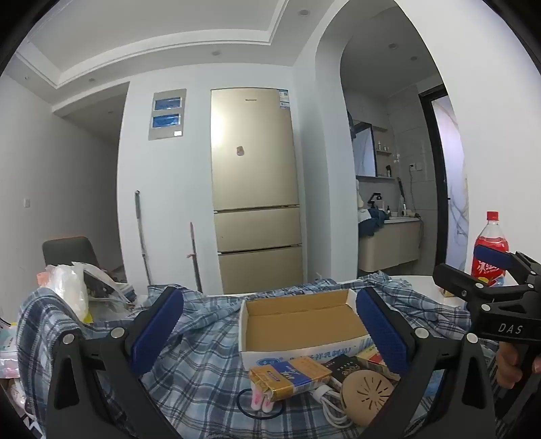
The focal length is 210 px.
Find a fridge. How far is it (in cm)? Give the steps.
Position in the image: (254, 168)
Edge pixels: (212, 192), (297, 186)
Span in pixels = √((297 − 212)² + (192 − 186)²) = 85 px
Real span ≈ 51.3 cm
Depth = focal length × real span ÷ span in pixels = 210 × 51.3 ÷ 85 = 126.7 cm
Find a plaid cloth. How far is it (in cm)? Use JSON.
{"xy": [196, 380], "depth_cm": 21.6}
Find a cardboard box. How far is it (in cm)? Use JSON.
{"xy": [320, 327], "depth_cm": 35.5}
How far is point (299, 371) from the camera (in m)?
0.202
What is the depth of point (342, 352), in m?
0.248
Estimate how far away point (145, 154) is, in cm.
148.0
